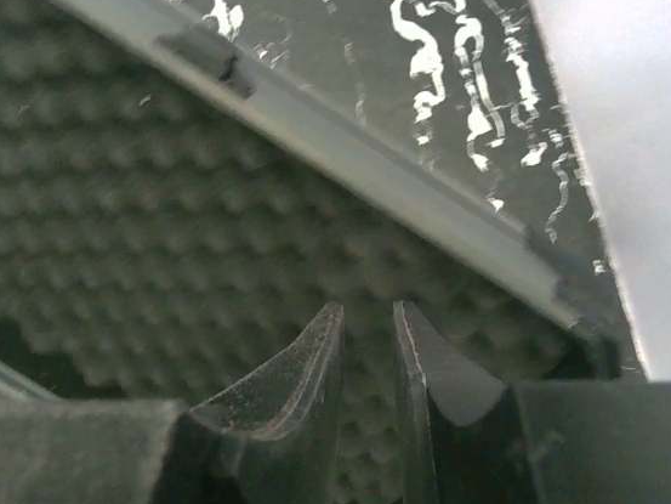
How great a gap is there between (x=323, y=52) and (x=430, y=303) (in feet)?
0.826

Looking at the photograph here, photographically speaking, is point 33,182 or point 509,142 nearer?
point 33,182

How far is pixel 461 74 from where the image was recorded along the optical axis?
0.391 m

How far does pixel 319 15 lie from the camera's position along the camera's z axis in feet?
1.274

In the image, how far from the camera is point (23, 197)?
24.4 centimetres

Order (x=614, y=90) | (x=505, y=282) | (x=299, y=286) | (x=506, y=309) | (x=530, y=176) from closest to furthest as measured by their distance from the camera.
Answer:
1. (x=505, y=282)
2. (x=506, y=309)
3. (x=299, y=286)
4. (x=614, y=90)
5. (x=530, y=176)

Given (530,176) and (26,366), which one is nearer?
(26,366)

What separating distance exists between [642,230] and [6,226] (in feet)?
1.241

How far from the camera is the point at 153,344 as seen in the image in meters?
0.267

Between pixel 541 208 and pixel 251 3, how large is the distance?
10.30 inches

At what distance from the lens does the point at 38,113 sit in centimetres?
21.6

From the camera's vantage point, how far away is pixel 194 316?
0.812ft

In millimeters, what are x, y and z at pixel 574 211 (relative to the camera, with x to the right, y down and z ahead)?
(180, -30, 383)

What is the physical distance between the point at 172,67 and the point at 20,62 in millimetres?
86

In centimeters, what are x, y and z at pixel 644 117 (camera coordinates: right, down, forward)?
(19.8, -8.6, 32.0)

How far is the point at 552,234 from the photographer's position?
1.239 feet

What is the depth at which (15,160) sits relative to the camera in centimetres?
23.4

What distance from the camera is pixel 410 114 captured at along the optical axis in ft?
1.255

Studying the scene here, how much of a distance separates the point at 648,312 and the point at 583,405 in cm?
38.6

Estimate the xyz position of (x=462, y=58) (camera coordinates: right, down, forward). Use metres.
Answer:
(0.098, -0.147, 0.392)

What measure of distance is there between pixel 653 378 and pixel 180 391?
0.328 m

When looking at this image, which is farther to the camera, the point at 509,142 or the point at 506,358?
the point at 509,142

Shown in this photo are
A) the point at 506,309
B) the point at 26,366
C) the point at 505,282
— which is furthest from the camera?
the point at 26,366
